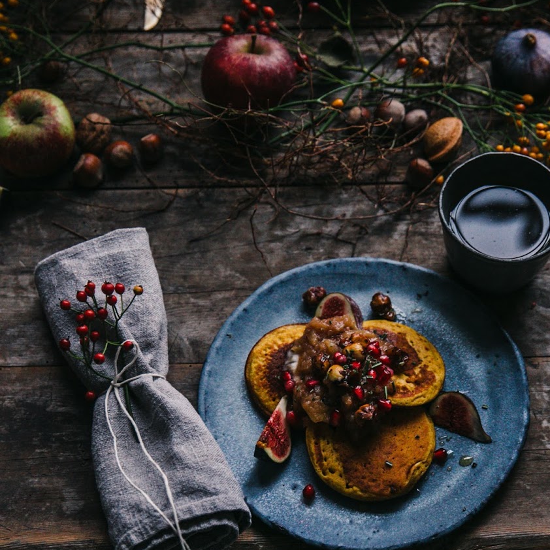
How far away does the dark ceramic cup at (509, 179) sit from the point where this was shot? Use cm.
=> 90.2
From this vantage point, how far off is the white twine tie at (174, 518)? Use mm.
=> 778
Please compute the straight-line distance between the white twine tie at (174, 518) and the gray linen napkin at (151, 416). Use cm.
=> 8.8
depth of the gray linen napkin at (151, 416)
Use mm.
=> 824
